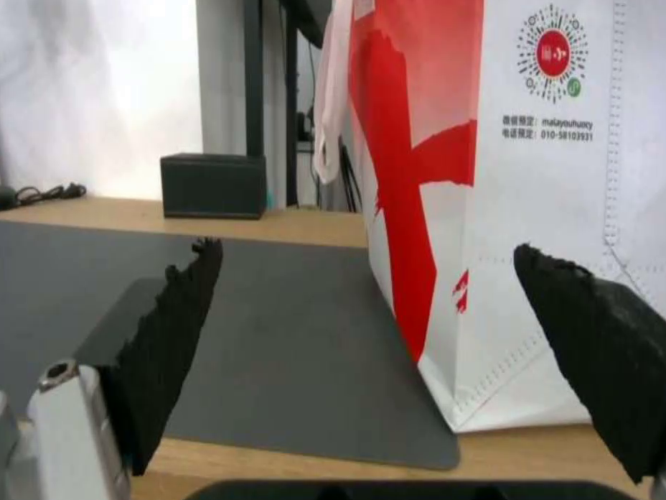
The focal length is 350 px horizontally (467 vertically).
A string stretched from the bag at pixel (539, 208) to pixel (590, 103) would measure 2.2 inches.
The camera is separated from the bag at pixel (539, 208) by 8.5 inches.
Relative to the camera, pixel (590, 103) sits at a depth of 8.3 inches.
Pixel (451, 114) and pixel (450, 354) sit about 4.6 inches from each other.
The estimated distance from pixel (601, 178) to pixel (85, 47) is 40.6 inches.
